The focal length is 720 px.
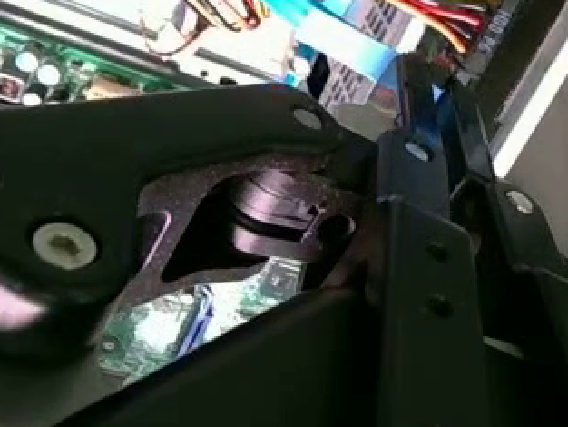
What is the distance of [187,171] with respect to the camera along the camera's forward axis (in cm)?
9.2

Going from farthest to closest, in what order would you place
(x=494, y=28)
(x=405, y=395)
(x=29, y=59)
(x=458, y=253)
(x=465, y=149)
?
(x=29, y=59) → (x=494, y=28) → (x=465, y=149) → (x=458, y=253) → (x=405, y=395)

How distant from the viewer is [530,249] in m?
0.11

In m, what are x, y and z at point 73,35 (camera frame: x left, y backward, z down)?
(0.088, -0.313, -0.076)

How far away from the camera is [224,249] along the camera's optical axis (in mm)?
109

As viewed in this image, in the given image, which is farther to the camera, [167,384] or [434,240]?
[434,240]

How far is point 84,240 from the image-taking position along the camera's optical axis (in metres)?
0.07

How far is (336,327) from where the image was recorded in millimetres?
86

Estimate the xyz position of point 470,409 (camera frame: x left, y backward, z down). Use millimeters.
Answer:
(-19, -71, 19)

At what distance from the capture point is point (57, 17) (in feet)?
1.02

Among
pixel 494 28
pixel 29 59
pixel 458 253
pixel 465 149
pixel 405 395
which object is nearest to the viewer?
pixel 405 395

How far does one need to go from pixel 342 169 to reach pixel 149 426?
0.06 metres

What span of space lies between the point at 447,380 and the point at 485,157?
2.69 inches

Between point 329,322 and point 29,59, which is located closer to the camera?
point 329,322

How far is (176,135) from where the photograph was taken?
0.309 ft

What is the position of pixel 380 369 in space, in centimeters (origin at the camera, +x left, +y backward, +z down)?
(-1.0, -7.3, 1.6)

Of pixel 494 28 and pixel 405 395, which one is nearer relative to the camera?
pixel 405 395

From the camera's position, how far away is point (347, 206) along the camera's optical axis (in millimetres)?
114

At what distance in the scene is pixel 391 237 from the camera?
9.2 cm

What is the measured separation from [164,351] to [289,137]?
321 mm

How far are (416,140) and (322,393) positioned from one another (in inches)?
2.30

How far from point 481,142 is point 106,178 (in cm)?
7.9

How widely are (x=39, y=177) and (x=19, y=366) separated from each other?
0.063 feet
